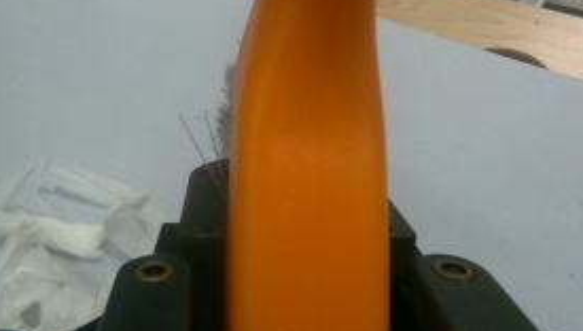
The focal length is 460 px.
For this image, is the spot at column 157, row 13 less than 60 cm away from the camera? Yes
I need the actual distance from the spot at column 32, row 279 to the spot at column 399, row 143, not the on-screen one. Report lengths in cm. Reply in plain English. The spot at column 32, row 279 and the spot at column 399, row 143 sit about 17.9 cm from each other.
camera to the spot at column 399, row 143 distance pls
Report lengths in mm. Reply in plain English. The spot at column 399, row 143 has a depth from the camera of 241 mm.
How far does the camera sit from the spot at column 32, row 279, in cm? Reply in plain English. Along the camera's viewing axis, the spot at column 32, row 279 is 16.8 cm out.
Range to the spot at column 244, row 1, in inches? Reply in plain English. The distance between the lens and the spot at column 244, row 1 is 12.7 in.
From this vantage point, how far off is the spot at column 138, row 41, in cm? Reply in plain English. The camera sees the spot at column 138, row 41 at a depth of 29.1 cm.
